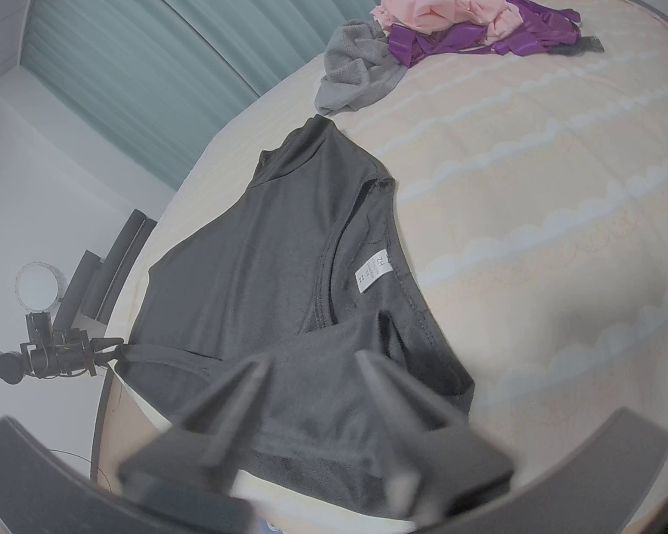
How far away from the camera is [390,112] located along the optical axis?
0.807 feet

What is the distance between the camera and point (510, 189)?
13.1 centimetres

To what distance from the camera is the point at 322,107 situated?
0.32 metres

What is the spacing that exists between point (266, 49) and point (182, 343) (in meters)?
1.64

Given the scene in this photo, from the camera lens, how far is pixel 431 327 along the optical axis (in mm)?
125

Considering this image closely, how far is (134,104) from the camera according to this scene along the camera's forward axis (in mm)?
1125

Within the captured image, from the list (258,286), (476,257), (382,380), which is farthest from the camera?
(258,286)

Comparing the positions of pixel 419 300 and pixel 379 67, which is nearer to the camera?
pixel 419 300

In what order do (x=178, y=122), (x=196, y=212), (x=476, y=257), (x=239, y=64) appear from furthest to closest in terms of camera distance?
(x=178, y=122), (x=239, y=64), (x=196, y=212), (x=476, y=257)

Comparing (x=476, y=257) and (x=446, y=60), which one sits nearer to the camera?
(x=476, y=257)

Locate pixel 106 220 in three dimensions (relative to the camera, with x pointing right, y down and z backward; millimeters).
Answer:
(-2270, -406, -1510)

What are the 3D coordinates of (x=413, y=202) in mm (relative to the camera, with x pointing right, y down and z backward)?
(65, -51, -173)

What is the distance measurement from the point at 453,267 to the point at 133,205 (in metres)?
2.77

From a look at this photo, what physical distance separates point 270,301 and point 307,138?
0.22 meters

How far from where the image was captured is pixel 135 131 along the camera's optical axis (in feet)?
4.45

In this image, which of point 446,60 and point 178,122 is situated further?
point 178,122

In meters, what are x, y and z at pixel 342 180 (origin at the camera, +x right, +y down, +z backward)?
(0.010, -0.091, -0.223)

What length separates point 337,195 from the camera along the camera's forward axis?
21.8 centimetres

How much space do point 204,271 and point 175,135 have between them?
2.06m

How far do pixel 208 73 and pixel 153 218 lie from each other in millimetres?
1658

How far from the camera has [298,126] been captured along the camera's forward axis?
0.39 metres

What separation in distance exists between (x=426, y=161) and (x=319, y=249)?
0.419 feet

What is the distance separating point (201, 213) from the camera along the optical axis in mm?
465
